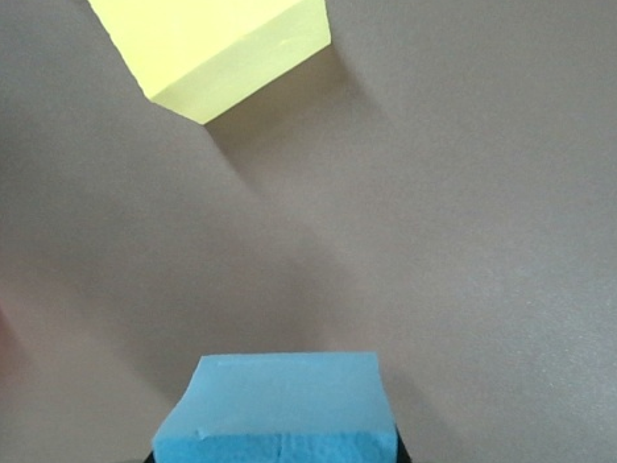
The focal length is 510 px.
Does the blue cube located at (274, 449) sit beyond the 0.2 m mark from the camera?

Nope

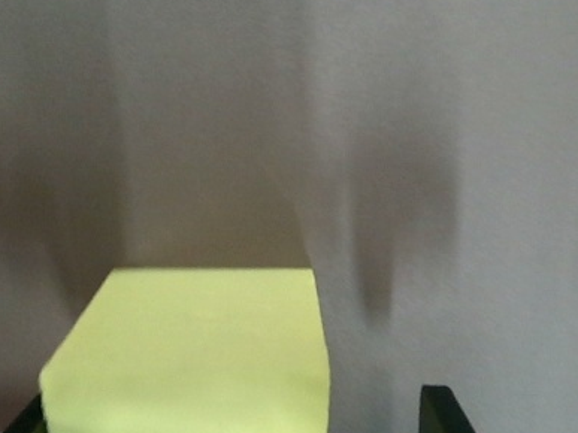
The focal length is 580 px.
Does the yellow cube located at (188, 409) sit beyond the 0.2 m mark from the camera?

Nope

